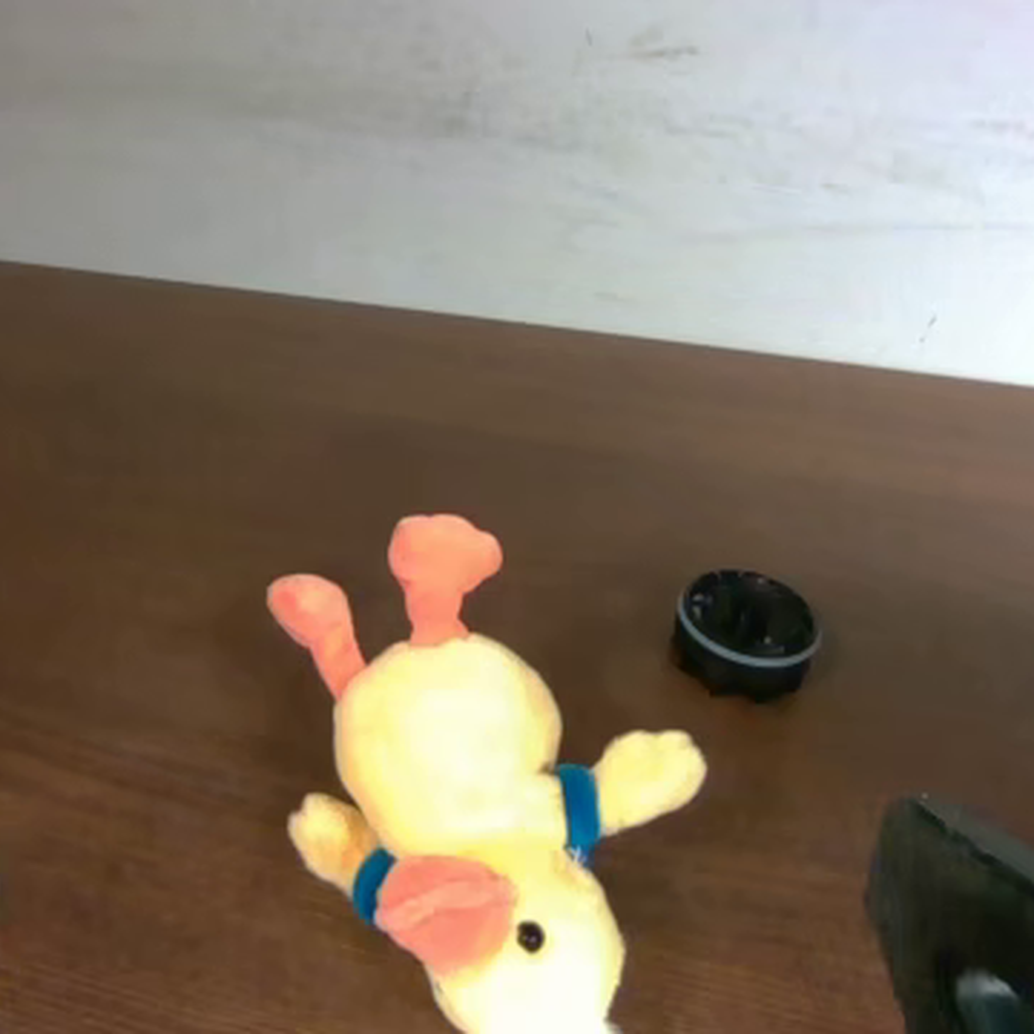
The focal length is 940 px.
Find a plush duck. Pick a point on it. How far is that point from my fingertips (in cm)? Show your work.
Where the fingertips would meet: at (429, 849), depth ~ 9.5 cm
Plush duck: at (463, 791), depth ~ 24.5 cm
Forward = object depth - fingertip depth = 24.5 - 9.5 = 15.0 cm
Right of the fingertips ~ 0.7 cm
Down from the fingertips ~ 3.8 cm
Straight-line distance = sqrt(forward**2 + right**2 + down**2) = sqrt(15.0**2 + 0.7**2 + 3.8**2) = 15.5 cm
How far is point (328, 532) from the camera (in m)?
0.423
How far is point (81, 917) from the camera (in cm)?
26.6
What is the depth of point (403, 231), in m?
0.614
